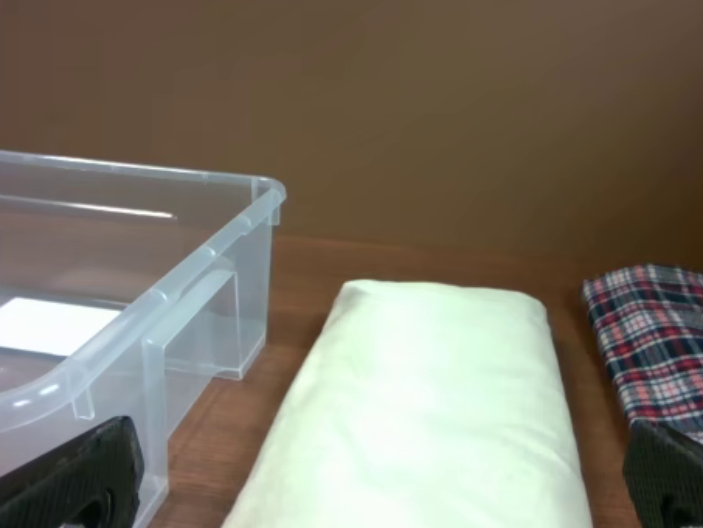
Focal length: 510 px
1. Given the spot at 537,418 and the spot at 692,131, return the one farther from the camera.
the spot at 692,131
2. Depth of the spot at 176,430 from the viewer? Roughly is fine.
about 352mm
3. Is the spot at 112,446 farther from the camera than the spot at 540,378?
no
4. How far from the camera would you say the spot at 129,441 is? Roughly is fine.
about 94mm
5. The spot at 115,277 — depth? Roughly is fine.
about 479mm
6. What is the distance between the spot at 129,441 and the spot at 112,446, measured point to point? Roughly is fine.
about 6mm
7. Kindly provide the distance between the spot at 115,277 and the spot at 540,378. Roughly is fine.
about 379mm
